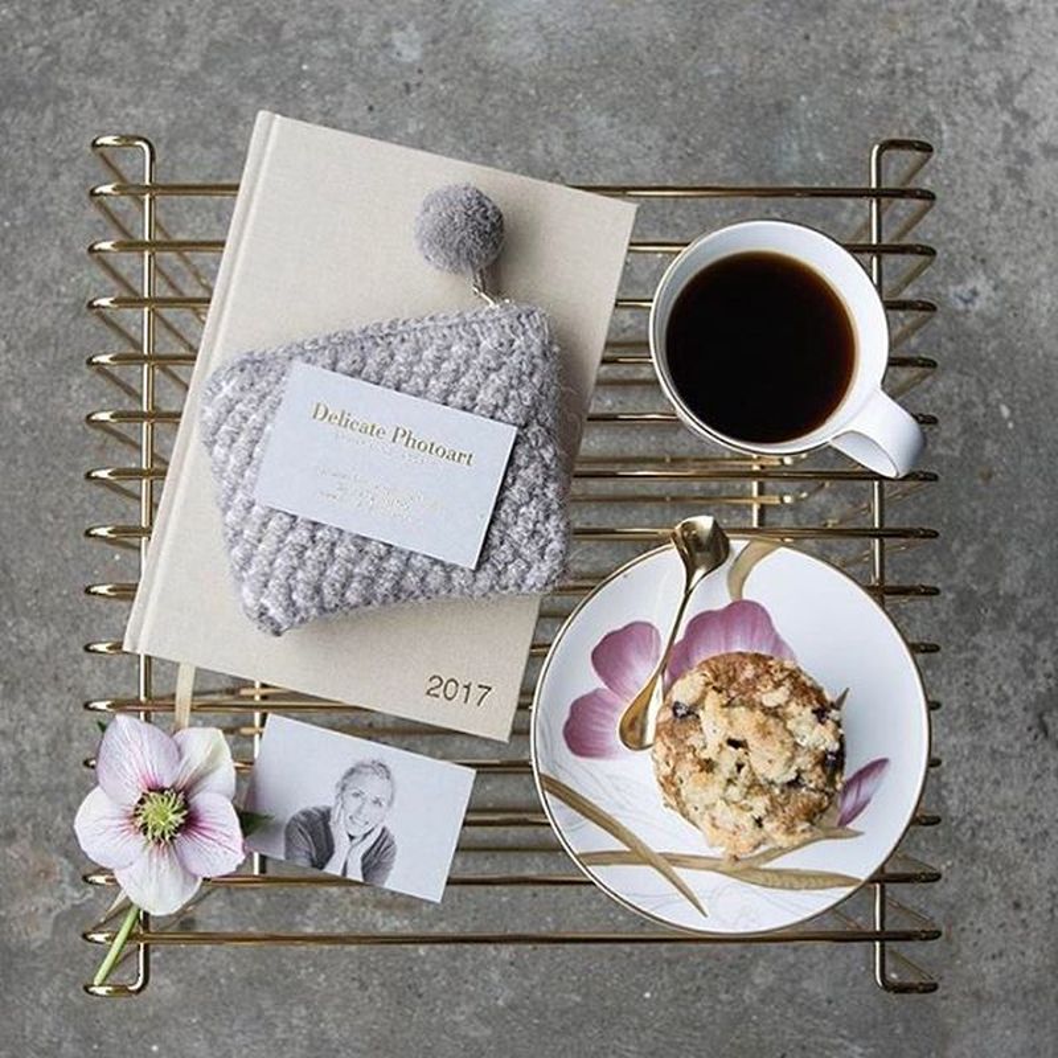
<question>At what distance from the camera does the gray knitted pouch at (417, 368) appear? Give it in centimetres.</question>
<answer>76.0 centimetres or so.</answer>
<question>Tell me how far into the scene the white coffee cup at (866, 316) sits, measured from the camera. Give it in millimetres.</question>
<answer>Somewhere near 767 millimetres.</answer>
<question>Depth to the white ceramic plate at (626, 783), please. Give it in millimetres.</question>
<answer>The depth is 787 millimetres.</answer>
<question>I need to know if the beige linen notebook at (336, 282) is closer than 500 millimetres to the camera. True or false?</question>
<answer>False.</answer>
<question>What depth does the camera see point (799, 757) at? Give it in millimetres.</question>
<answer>It's about 768 millimetres away.</answer>
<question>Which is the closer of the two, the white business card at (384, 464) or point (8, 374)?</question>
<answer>It looks like the white business card at (384, 464) is nearer.</answer>
